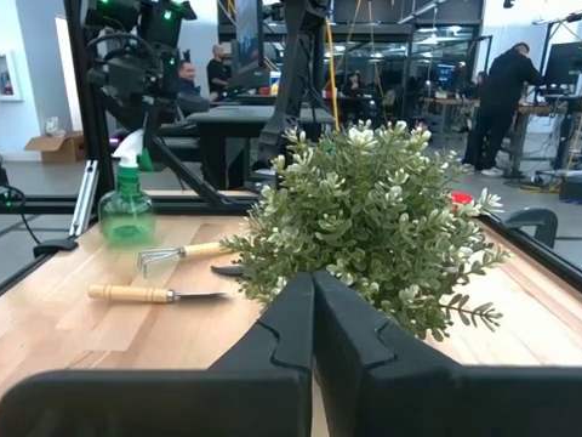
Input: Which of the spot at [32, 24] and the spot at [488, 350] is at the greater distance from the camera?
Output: The spot at [32, 24].
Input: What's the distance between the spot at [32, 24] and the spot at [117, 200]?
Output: Approximately 238.0 inches.
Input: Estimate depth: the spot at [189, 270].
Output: Approximately 21.4 inches.
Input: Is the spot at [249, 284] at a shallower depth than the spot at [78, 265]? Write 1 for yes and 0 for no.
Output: 1
